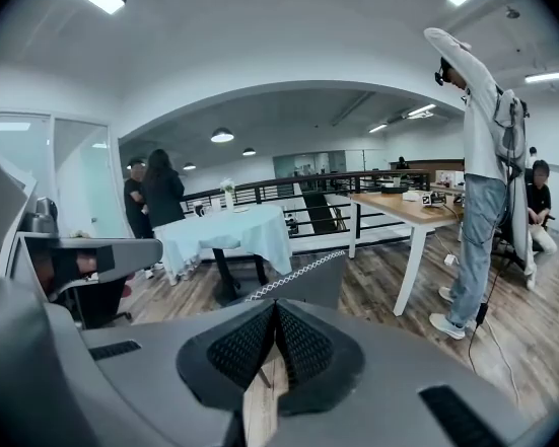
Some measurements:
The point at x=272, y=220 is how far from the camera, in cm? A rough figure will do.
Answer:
101
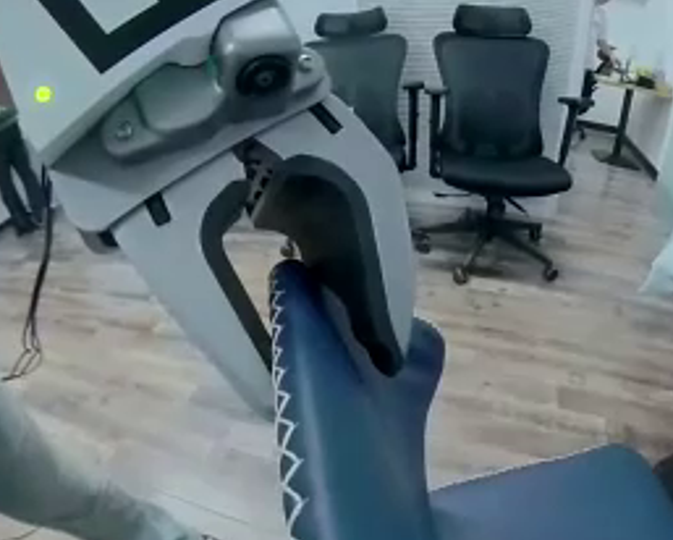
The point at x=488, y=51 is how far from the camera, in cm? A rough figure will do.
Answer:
174
